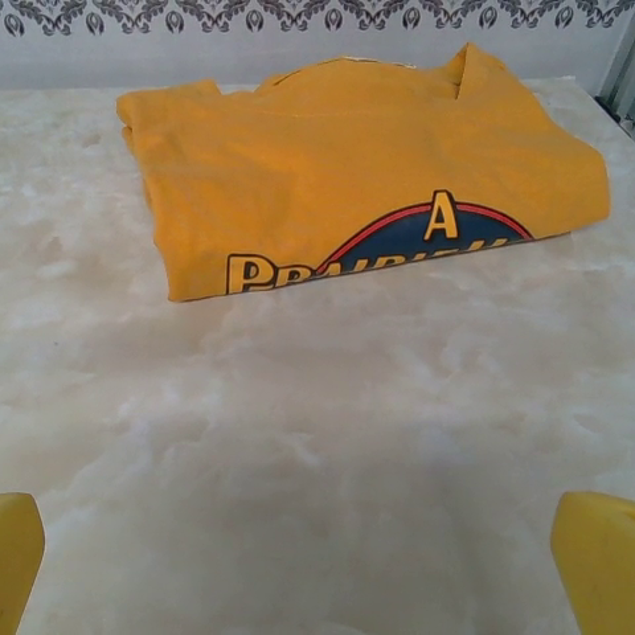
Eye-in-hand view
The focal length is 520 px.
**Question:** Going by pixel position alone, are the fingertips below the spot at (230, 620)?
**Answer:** No.

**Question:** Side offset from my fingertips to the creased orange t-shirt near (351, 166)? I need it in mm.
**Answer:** 26 mm right to line up with the creased orange t-shirt near (351, 166).

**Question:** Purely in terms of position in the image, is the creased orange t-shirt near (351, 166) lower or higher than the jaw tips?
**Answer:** The creased orange t-shirt near (351, 166) is higher in the image.

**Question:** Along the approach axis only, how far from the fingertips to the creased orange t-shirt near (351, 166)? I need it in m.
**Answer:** About 0.182 m along the axis.

